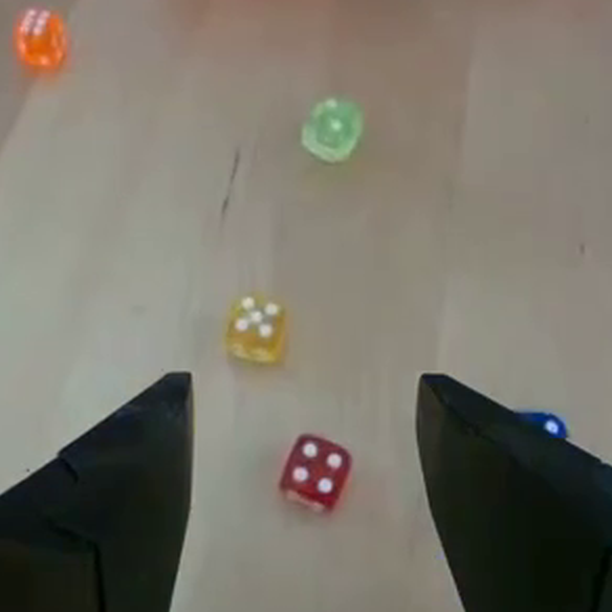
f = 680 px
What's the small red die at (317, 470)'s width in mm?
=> 15 mm
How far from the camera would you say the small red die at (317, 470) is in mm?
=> 168 mm
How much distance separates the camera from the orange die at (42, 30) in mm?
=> 228 mm
